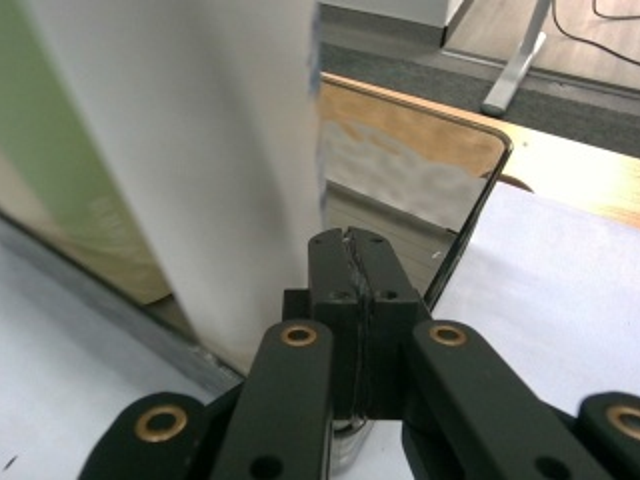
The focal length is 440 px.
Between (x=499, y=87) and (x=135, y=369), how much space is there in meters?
1.384

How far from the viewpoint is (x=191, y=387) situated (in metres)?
0.208

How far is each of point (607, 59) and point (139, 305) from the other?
5.759ft

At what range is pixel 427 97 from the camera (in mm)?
1363

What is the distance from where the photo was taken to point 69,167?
0.508ft

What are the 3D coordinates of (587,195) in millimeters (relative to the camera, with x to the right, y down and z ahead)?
(180, -30, 298)

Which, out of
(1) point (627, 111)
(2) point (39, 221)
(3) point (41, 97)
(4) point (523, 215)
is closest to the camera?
(3) point (41, 97)

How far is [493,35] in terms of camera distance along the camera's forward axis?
1.561m

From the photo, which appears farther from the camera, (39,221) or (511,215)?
(511,215)

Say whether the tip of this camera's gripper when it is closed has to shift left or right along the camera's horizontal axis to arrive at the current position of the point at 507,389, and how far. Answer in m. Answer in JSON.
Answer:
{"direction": "right", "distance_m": 0.020}

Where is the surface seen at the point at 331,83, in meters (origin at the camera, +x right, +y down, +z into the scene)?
(0.006, -0.083, 0.230)

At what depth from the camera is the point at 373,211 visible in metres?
0.271

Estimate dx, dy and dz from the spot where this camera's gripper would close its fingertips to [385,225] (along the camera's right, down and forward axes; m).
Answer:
(0.033, -0.015, 0.151)

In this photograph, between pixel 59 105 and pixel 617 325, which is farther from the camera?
pixel 617 325

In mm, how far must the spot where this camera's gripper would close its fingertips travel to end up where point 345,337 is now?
34

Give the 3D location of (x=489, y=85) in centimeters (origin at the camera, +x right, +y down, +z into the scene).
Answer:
(53.1, -48.9, 138.0)

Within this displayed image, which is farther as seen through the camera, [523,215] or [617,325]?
[523,215]

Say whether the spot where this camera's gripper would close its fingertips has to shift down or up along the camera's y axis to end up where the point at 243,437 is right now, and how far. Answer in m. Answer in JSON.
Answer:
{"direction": "down", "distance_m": 0.017}

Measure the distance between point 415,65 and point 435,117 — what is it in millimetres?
1384

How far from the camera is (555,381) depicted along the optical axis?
206 millimetres

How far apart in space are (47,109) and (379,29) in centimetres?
167.7

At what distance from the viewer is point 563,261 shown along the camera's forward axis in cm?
24.6

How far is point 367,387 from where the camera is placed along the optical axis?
8.1 centimetres

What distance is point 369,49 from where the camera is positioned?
1538mm

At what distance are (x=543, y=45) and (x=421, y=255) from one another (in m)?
1.592

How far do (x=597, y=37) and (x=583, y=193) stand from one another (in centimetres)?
160.8

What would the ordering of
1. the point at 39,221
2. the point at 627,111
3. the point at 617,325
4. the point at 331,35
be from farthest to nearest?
the point at 331,35 → the point at 627,111 → the point at 617,325 → the point at 39,221
